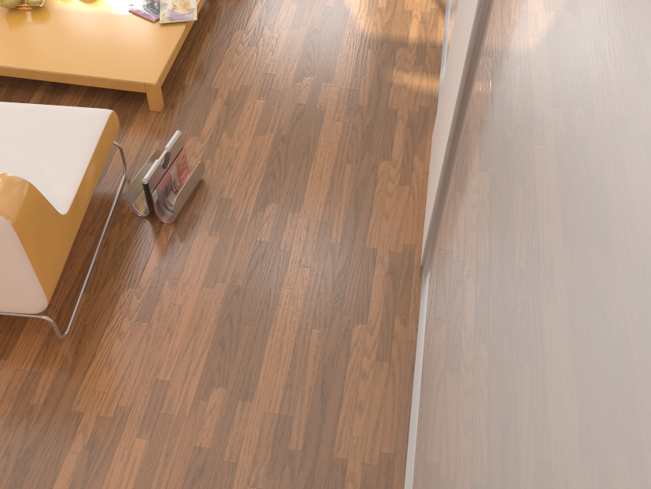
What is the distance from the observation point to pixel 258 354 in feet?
7.31

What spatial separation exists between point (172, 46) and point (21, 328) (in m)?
1.42

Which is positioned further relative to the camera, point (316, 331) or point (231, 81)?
point (231, 81)

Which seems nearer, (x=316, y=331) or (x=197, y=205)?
(x=316, y=331)

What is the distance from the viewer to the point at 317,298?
7.79 feet

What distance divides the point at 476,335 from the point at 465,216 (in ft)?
1.42

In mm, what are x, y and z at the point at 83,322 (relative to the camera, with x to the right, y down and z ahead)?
(-803, 258, 2283)

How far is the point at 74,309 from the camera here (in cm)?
230

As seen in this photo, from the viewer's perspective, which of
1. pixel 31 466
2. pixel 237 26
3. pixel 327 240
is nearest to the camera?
pixel 31 466

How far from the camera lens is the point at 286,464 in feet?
6.56

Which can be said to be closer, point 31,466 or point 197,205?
point 31,466

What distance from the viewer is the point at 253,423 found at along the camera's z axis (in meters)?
2.08

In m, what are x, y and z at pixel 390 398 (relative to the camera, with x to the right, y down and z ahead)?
(0.20, 0.47, 2.15)

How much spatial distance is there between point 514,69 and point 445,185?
101cm

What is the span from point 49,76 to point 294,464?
6.44 ft

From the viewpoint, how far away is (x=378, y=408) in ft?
6.97

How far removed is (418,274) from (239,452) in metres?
0.88

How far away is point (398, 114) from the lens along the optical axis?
3.02 meters

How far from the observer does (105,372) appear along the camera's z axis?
217 cm

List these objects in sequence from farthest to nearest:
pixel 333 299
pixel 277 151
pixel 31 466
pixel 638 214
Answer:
pixel 277 151, pixel 333 299, pixel 31 466, pixel 638 214

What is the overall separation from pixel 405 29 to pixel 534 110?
2.69m

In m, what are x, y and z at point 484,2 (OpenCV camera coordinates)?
(0.37, -0.57, 1.65)

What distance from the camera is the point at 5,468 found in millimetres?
1957
